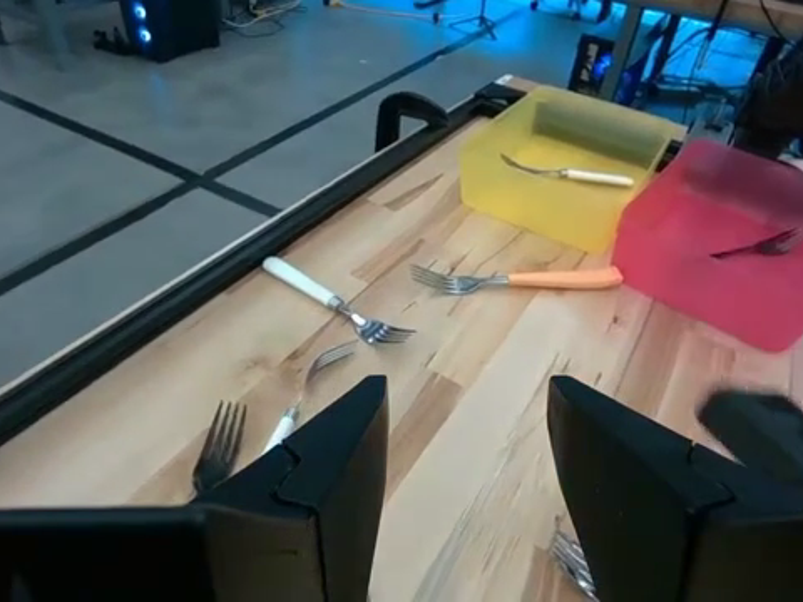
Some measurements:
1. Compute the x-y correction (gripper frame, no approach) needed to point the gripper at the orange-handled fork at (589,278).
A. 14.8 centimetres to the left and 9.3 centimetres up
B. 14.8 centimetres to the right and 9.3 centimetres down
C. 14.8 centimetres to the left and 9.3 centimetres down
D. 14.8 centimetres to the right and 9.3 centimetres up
B
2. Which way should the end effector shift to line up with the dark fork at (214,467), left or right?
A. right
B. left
B
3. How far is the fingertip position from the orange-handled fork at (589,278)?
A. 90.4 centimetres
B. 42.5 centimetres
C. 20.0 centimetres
B
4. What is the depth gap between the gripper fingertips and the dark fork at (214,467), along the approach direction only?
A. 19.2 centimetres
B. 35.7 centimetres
A
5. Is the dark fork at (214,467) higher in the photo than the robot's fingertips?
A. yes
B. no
B
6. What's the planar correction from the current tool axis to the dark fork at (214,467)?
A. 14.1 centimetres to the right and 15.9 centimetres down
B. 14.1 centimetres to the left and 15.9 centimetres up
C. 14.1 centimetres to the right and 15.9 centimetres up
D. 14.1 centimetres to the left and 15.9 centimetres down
D
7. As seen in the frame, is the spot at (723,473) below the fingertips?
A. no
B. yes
B
